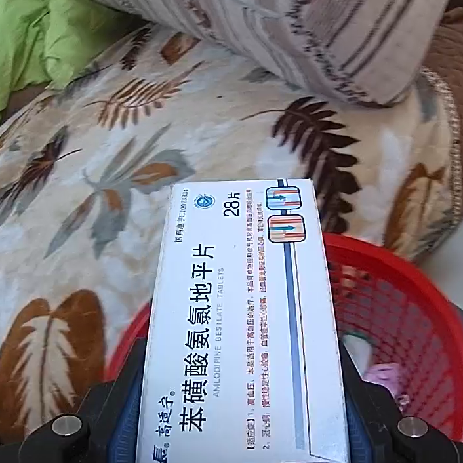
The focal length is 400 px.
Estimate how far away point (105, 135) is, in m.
0.47
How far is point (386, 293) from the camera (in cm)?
23.6
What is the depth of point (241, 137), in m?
0.36
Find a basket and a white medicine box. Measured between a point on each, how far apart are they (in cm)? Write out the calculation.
Basket: pixel (427, 313), depth ≈ 20.4 cm
White medicine box: pixel (243, 347), depth ≈ 10.1 cm
Difference across the image ≈ 10.6 cm
Depth difference = 20.4 - 10.1 = 10.3 cm
Total distance = √(difference across the image² + depth difference²) = √(10.6² + 10.3²) = 14.8 cm
